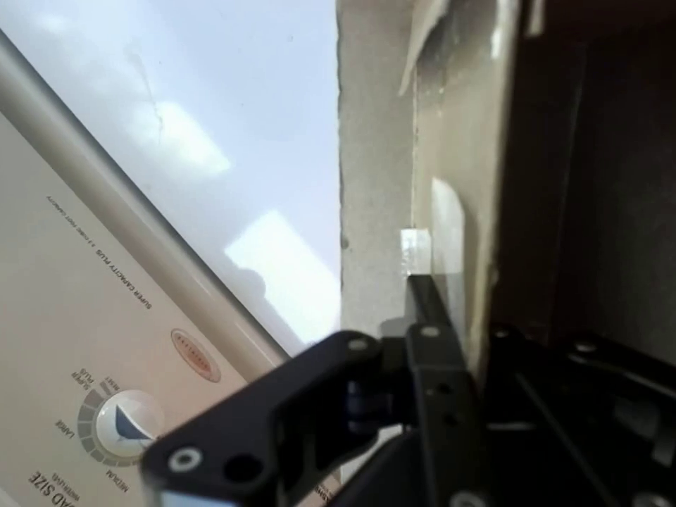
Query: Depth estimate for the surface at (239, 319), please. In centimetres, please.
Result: Maybe 40.2 cm.
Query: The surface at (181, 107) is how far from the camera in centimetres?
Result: The depth is 36.4 cm.
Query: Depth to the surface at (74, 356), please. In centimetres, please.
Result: 31.8 cm from the camera.
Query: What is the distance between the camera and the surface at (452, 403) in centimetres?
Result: Around 9.3 cm.
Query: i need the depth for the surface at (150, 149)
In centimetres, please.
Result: Approximately 37.4 cm.
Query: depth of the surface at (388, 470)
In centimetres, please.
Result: Close to 8.5 cm.
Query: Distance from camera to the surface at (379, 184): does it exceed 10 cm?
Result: yep
